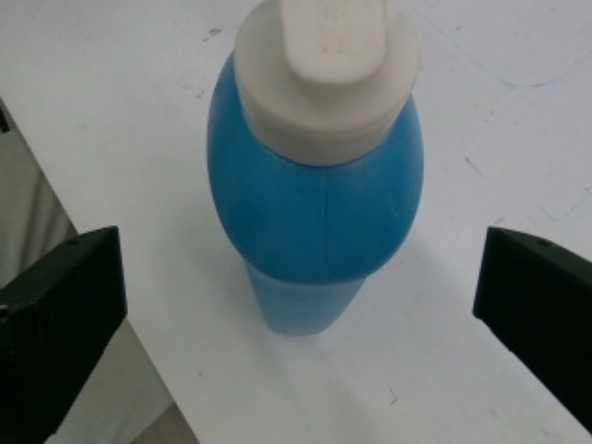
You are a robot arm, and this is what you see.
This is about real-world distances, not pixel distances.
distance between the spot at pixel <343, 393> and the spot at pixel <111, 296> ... 172 millimetres
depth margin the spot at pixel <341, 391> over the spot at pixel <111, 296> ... 137 millimetres
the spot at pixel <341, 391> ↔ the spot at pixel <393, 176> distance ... 174 millimetres
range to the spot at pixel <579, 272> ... 78 millimetres
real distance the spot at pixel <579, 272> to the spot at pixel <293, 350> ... 176 millimetres
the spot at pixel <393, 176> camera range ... 87 millimetres
